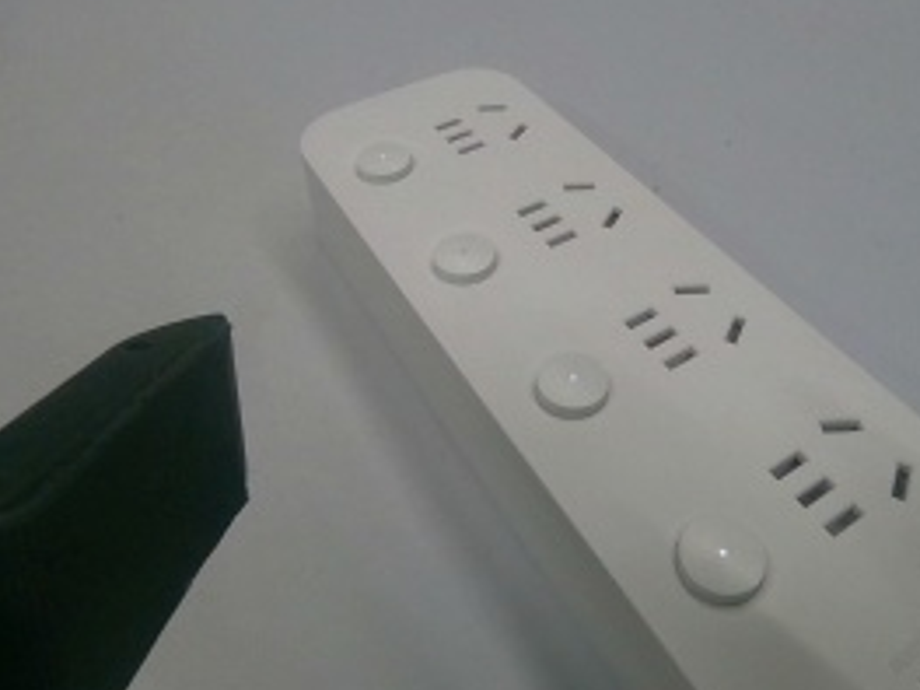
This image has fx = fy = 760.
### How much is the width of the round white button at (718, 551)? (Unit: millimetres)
14

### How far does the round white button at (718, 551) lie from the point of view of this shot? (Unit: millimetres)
120

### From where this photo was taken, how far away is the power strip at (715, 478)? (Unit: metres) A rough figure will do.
0.13

